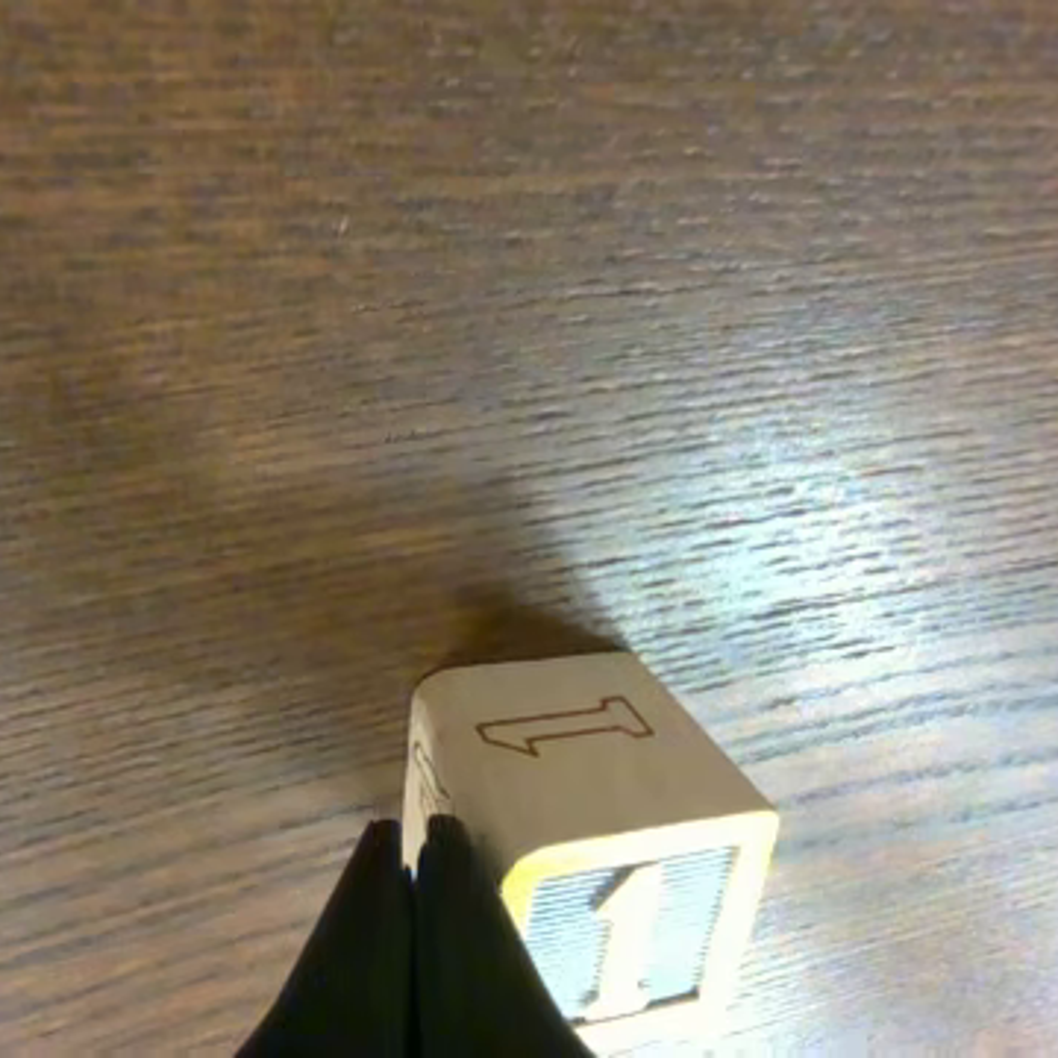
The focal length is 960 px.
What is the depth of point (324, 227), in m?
0.09
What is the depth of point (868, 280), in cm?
10.9
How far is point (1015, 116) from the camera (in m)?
0.11
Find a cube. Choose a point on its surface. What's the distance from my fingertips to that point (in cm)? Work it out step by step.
Where the fingertips would meet: pixel (415, 868), depth ≈ 9.5 cm
Cube: pixel (618, 821), depth ≈ 9.3 cm
Ahead = object depth - fingertip depth = 9.3 - 9.5 = -0.2 cm
Right of the fingertips ≈ 2.0 cm
Down from the fingertips ≈ -0.6 cm
Straight-line distance = sqrt(ahead^2 + right^2 + down^2) = sqrt((-0.2)^2 + 2.0^2 + (-0.6)^2) = 2.1 cm
